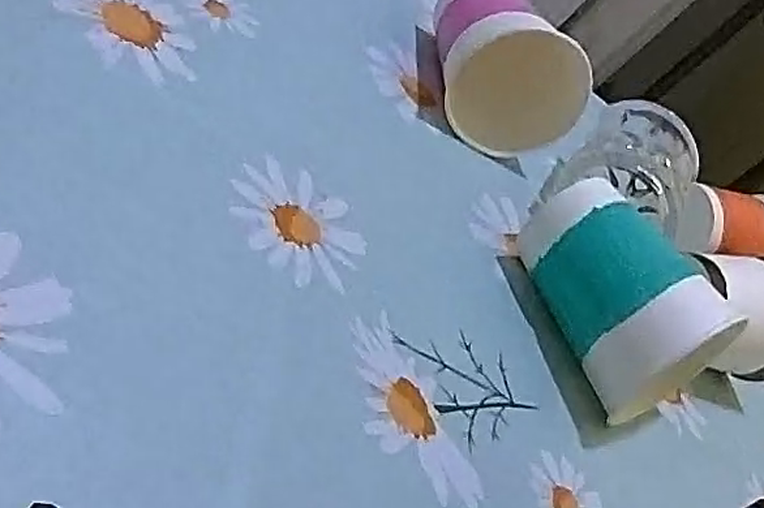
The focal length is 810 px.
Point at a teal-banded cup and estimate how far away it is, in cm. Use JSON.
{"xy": [640, 318], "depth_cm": 31.1}
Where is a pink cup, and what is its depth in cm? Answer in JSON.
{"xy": [518, 84], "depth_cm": 38.3}
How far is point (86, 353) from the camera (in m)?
0.199
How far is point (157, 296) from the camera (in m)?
0.226
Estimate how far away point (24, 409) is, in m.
0.178
